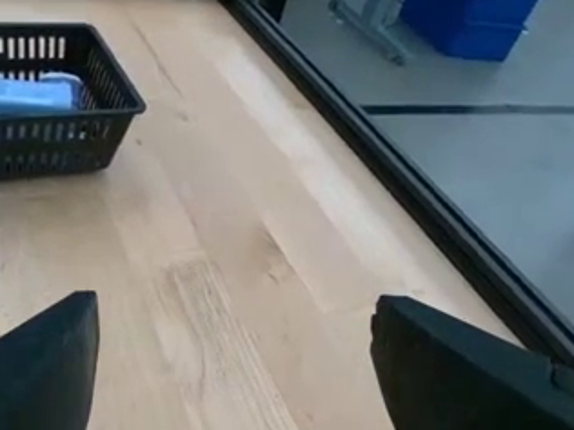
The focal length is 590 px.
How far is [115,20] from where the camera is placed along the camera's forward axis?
20.14 inches

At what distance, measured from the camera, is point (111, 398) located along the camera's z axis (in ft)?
0.790

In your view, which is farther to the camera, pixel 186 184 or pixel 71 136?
pixel 186 184

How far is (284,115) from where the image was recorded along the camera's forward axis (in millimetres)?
475

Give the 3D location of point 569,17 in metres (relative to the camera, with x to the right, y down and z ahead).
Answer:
(1.844, -1.325, 4.300)

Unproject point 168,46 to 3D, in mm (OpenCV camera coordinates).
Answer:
(-105, -149, 506)

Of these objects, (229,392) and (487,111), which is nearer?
(229,392)

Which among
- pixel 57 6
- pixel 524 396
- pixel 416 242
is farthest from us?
pixel 57 6

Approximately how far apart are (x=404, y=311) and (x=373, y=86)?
8.521 feet

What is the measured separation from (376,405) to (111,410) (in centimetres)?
12.6

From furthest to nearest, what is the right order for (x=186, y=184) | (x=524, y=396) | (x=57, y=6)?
1. (x=57, y=6)
2. (x=186, y=184)
3. (x=524, y=396)

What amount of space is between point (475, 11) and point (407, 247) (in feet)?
9.362

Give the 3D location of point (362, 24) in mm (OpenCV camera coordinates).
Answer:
(353, -939, 2993)

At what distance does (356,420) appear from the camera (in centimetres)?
27.8

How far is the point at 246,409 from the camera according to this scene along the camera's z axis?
26.2cm

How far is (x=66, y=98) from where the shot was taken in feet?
1.050

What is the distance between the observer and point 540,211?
2.227 meters

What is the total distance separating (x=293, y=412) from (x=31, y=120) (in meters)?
0.196

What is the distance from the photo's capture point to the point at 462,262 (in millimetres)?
392

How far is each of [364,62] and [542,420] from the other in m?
2.814

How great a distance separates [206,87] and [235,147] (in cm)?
8.2

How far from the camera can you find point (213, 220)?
35.0 centimetres

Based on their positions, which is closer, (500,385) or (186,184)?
(500,385)
